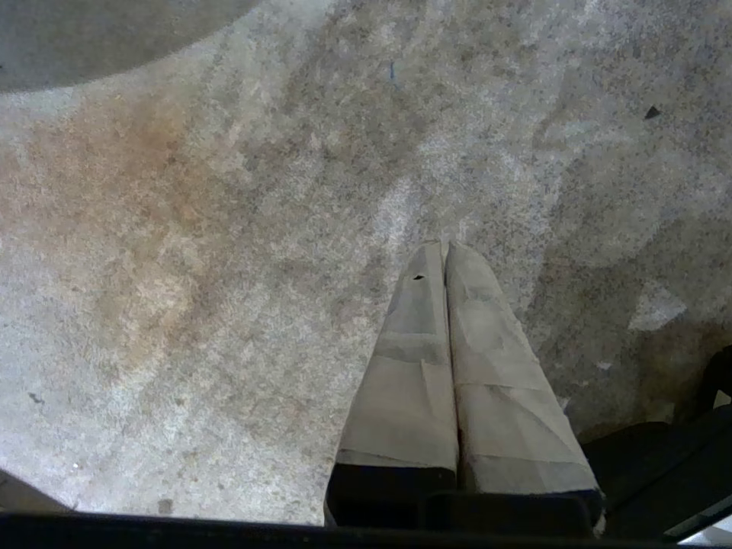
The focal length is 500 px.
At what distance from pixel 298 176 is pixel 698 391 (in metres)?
0.478

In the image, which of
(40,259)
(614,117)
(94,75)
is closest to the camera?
(614,117)

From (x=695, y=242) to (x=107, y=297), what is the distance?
61.3 centimetres

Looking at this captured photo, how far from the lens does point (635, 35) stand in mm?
441

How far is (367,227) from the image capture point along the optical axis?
0.500 metres

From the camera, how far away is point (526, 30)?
0.450 meters

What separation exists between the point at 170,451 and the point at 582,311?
0.483 metres

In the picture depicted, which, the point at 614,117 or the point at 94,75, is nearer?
the point at 614,117

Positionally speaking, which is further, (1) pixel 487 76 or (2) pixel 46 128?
(2) pixel 46 128

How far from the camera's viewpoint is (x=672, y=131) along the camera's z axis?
1.489 feet

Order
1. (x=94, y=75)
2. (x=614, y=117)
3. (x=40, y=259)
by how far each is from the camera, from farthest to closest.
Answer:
(x=40, y=259) > (x=94, y=75) > (x=614, y=117)

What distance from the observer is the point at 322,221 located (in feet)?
1.652

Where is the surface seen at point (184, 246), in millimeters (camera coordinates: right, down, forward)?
(-187, -28, 522)

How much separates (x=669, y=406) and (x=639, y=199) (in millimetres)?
227

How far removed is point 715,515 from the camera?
0.271 meters

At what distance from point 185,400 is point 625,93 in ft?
1.819

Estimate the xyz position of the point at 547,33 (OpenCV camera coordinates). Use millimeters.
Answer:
(168, -224, 449)

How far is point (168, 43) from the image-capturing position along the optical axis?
48.4 centimetres

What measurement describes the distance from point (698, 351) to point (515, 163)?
278 millimetres

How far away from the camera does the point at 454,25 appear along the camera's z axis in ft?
1.493

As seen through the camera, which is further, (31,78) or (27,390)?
(27,390)

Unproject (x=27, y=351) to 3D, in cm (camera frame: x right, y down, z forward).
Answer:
(-37.4, 8.6, 56.3)

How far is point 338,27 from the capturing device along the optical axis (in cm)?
46.6
